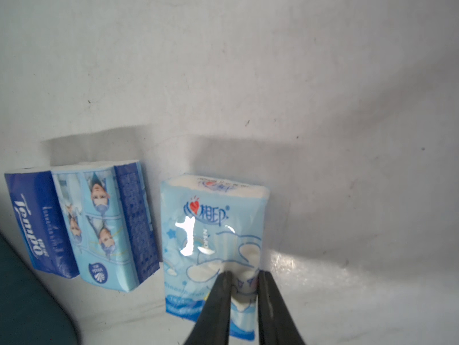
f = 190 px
the pale-blue packet at pixel [212, 227] side-to-side offset from the gripper axis: 14 mm to the left.
Vertical direction from the tool axis to the light-blue packet at pixel [101, 227] in wrist view: Up.
fingers-to-pale-blue packet at pixel [212, 227] vertical offset, gripper frame: 29 mm up.
range to the dark-blue packet at pixel [35, 221] from gripper tips: 148 mm.
axial distance tip to the light-blue packet at pixel [101, 227]: 23 mm.
the light-blue packet at pixel [101, 227] side relative to gripper (left/right): Left.
